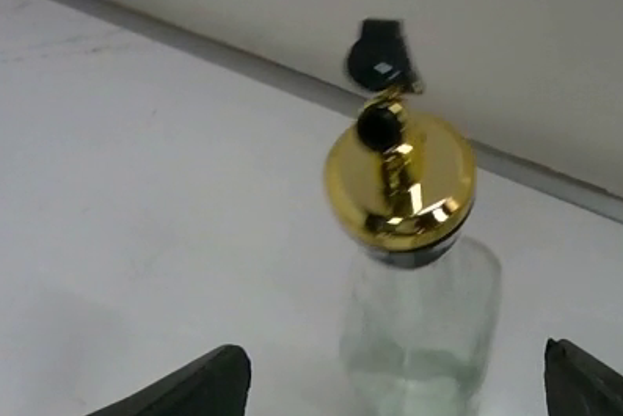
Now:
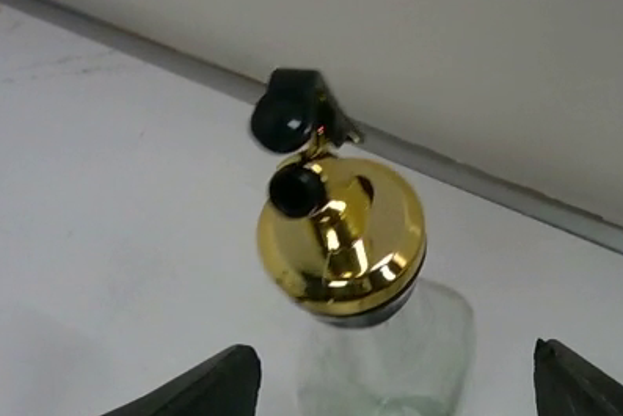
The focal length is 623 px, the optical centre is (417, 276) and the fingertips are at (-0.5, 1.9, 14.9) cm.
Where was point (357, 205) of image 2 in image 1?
[418, 152]
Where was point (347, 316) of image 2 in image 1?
[400, 252]
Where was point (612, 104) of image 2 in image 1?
[619, 81]
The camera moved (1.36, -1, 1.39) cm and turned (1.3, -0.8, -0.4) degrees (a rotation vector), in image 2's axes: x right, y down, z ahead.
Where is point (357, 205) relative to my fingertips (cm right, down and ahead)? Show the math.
Same point in image 1: (418, 152)
Lens distortion: small
With the camera's turn undone = (418, 152) rotated by (-1.3, 0.8, 0.4) degrees = (427, 167)
Disparity in x = 427 - 357 = 70 px
Pixels from centre = 427 - 417 = 10 px
Depth = (focal length · move right - pixels from centre · move ahead) / disparity = (623 · 1.36 - 10 · 1.39) / 70 = (847.28 - 13.9) / 70 = 833.38 / 70 = 11.9 cm
Right of the camera = (x - centre x) · depth / focal length = (357 - 417) · 11.9 / 623 = -1.1 cm
Down from the camera = (y - centre y) · depth / focal length = (205 - 276) · 11.9 / 623 = -1.4 cm
Offset = (right, down, depth) - fingertips = (-1.1, -1.4, 11.9) - (-0.5, 1.9, 14.9) = (-0.6, -3.3, -3.0) cm
Between the fingers? no
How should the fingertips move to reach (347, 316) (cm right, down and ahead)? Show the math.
Same point in image 1: (400, 252)
Lens distortion: small
With the camera's turn undone = (400, 252) rotated by (-1.3, 0.8, 0.4) degrees = (409, 266)
Disparity in x = 409 - 347 = 62 px
Pixels from centre = 409 - 417 = -8 px
Depth = (focal length · move right - pixels from centre · move ahead) / disparity = (623 · 1.36 - (-8) · 1.39) / 62 = (847.28 - (-11.12)) / 62 = 858.4 / 62 = 13.8 cm
Right of the camera = (x - centre x) · depth / focal length = (347 - 417) · 13.8 / 623 = -1.6 cm
Down from the camera = (y - centre y) · depth / focal length = (316 - 276) · 13.8 / 623 = 0.9 cm
Offset = (right, down, depth) - fingertips = (-1.6, 0.9, 13.8) - (-0.5, 1.9, 14.9) = (-1.1, -1.0, -1.1) cm
Between the fingers? maybe
